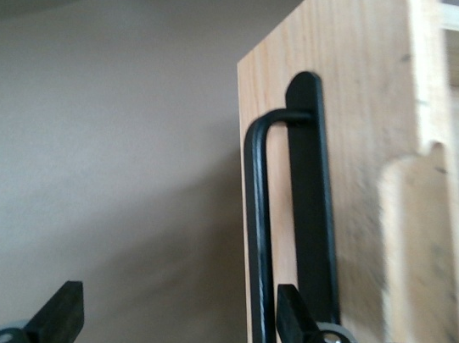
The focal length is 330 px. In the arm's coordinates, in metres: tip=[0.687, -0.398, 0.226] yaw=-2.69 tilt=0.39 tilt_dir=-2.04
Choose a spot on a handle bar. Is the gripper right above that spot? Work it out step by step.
Handle bar: pixel (259, 238)
Where the gripper would land: (129, 225)
Error right in the picture ~ 0.027 m
Error up in the picture ~ 0.019 m, ignoring height (the point only appears below the landing spot because of the viewpoint)
Picture right, in the arm's axes = (cos(yaw), sin(yaw)) = (cos(-2.69), sin(-2.69)) = (-0.900, -0.436)
Picture up, in the arm's axes = (-sin(yaw), cos(yaw)) = (0.436, -0.900)
Move = error right * picture right + error up * picture up = 0.027 * (-0.900, -0.436) + 0.019 * (0.436, -0.900) = (-0.016, -0.029) m
New position = tip + move = (0.687, -0.398) + (-0.016, -0.029) = (0.671, -0.427) m
Distance to move = sqrt((-0.016)**2 + (-0.029)**2) = 0.033 m
Lined up (within 0.02 m)? 0.033 >= 0.02, so no
